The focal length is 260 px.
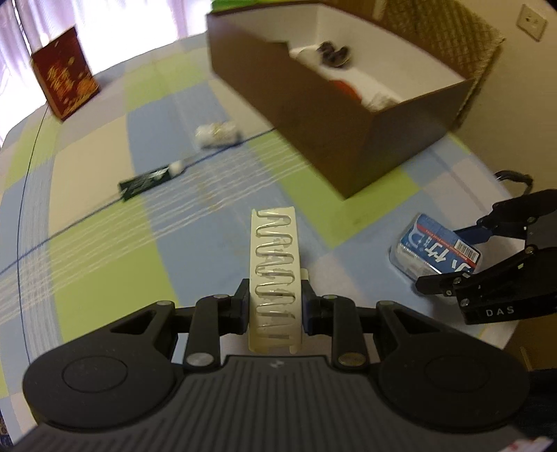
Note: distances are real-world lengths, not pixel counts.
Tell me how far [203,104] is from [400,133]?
0.282 metres

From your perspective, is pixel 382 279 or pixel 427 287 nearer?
pixel 427 287

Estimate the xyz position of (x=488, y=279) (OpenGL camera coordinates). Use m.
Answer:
(0.150, -0.040, -0.135)

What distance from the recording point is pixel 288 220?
15.6 cm

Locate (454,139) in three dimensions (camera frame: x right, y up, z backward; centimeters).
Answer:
(29.2, 13.8, -33.8)

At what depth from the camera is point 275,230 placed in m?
0.154

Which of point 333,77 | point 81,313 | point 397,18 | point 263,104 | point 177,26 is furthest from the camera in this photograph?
point 177,26

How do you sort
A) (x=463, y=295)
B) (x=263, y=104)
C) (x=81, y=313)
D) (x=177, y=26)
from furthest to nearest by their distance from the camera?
(x=177, y=26) → (x=263, y=104) → (x=81, y=313) → (x=463, y=295)

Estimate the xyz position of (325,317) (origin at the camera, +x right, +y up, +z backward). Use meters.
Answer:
(0.019, -0.038, -0.099)

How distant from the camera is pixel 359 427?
1.49 inches

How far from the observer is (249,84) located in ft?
1.014

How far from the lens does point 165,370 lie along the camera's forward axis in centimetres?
5.3

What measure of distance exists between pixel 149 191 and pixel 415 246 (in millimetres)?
287

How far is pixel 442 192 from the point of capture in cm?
28.0

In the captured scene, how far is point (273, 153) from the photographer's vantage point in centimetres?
30.4

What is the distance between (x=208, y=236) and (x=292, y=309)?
14.3 cm

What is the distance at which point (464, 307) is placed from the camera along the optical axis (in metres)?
0.149

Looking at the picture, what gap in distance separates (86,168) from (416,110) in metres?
0.410

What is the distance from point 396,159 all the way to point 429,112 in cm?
6.9

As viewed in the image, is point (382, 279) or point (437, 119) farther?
point (437, 119)

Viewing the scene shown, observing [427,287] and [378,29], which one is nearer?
[427,287]

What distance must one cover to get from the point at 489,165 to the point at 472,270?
777mm

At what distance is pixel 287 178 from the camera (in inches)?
11.17
